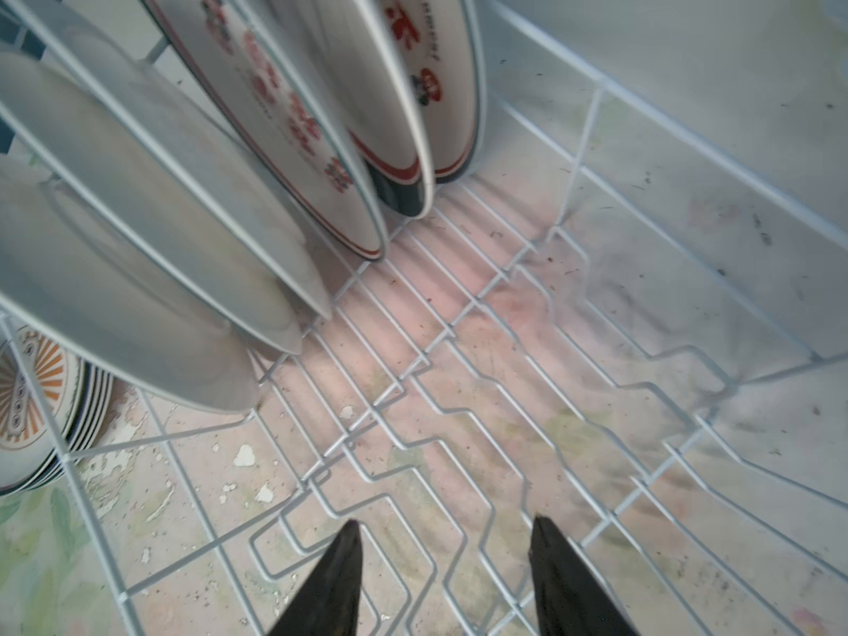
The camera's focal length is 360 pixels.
[request] Given the gripper's current pointing direction, how far ahead of the fingertips is the plate at (162, 332) (centimeters)? Round it.
[reply] 10 cm
[request] Which direction, left or right, aligns the end effector with the plate at (162, 332)?
[reply] Left
